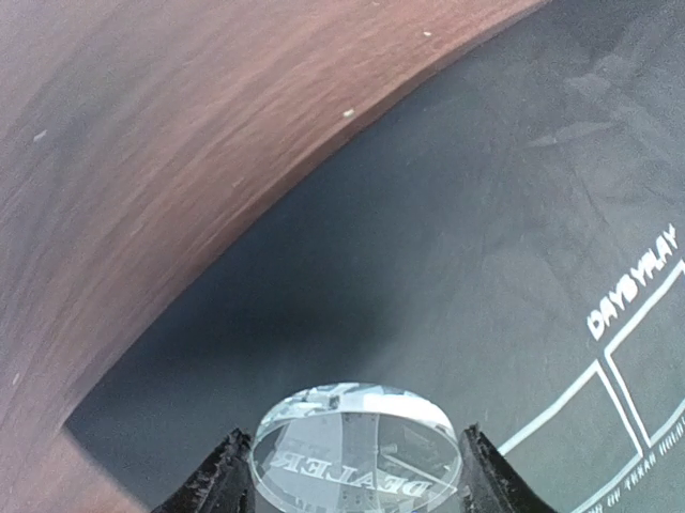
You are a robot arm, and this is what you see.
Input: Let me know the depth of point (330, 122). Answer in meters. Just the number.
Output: 0.132
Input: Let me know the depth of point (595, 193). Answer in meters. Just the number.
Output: 0.132
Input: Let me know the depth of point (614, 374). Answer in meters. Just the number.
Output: 0.145
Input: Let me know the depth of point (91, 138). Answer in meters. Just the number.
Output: 0.130
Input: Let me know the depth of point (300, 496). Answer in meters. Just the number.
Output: 0.079
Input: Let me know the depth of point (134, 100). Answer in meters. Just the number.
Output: 0.129
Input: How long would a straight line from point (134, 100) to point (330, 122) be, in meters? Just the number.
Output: 0.091
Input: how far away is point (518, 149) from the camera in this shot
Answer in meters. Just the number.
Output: 0.130
